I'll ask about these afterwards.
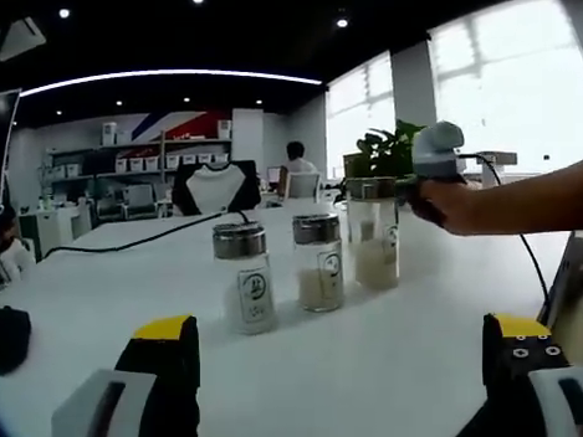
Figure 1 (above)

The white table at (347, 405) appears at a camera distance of 11.7 centimetres.
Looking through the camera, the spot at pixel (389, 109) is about 298.8 centimetres away.
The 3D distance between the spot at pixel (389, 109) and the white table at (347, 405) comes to 346.3 centimetres.
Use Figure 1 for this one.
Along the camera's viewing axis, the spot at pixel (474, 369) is 11.5 centimetres out.
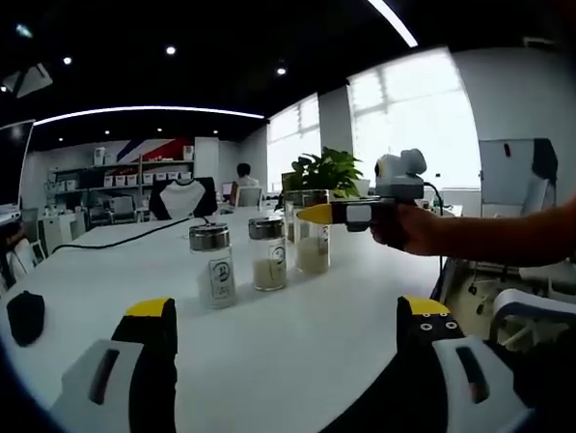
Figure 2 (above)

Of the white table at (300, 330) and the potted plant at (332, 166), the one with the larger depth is the potted plant.
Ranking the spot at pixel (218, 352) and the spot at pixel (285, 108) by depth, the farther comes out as the spot at pixel (285, 108).
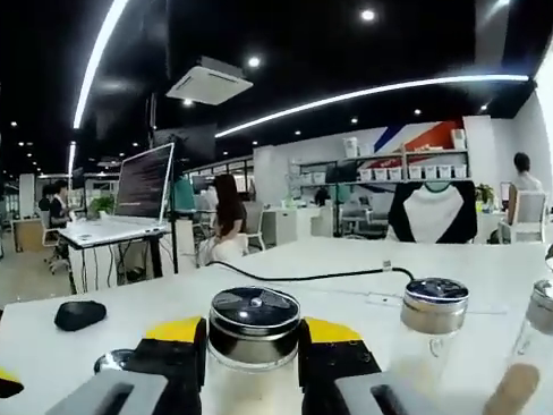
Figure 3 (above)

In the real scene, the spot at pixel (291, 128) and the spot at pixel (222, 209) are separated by 402.6 centimetres, point to point.
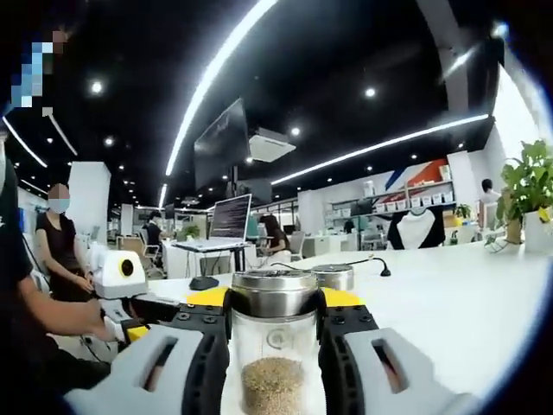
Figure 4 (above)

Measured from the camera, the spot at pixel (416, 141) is 338.8 centimetres away.
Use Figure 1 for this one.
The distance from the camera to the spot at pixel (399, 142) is 94.5 centimetres.
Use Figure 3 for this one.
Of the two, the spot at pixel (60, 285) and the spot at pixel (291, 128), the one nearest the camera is the spot at pixel (60, 285).
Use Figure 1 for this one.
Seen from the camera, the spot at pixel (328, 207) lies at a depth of 115.1 centimetres.
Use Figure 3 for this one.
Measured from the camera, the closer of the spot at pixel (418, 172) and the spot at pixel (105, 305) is the spot at pixel (105, 305).
